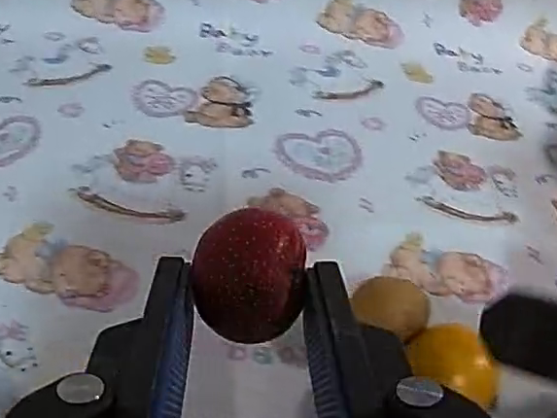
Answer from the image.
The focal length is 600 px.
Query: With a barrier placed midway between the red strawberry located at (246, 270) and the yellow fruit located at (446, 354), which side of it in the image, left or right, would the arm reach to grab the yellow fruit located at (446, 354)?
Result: Right
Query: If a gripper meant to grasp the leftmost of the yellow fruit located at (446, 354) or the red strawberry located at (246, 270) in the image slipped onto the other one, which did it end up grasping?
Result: The yellow fruit
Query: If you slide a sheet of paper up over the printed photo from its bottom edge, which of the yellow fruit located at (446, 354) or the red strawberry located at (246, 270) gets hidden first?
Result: The yellow fruit
